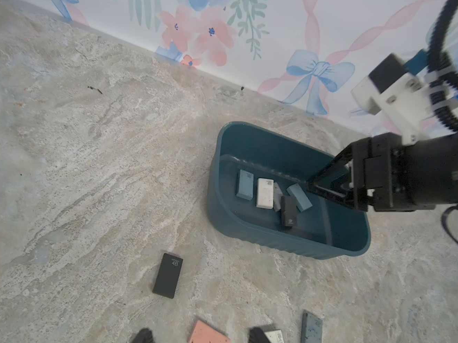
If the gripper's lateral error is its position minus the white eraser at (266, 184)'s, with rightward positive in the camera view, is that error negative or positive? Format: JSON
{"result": "negative"}
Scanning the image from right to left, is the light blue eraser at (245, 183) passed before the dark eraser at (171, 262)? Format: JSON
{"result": "yes"}
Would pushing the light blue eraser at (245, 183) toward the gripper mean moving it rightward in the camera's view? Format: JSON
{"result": "no"}
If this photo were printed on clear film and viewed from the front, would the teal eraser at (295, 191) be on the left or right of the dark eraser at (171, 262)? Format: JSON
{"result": "right"}
